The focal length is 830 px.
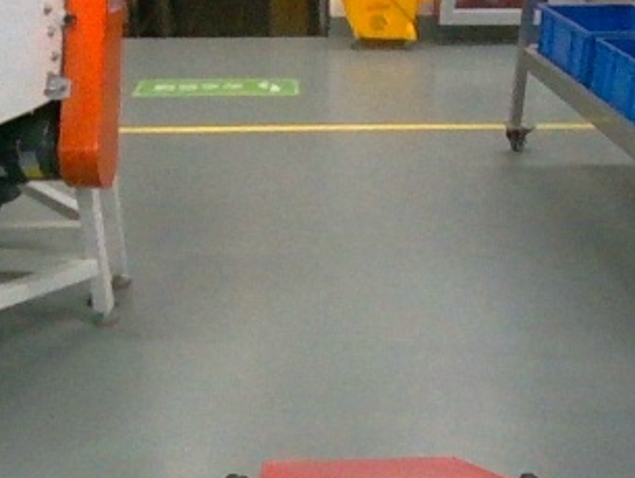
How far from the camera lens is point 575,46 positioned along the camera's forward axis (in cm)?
272.0

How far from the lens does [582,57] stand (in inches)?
104.93

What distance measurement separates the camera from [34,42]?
1652mm

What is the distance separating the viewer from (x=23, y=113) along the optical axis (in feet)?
5.424
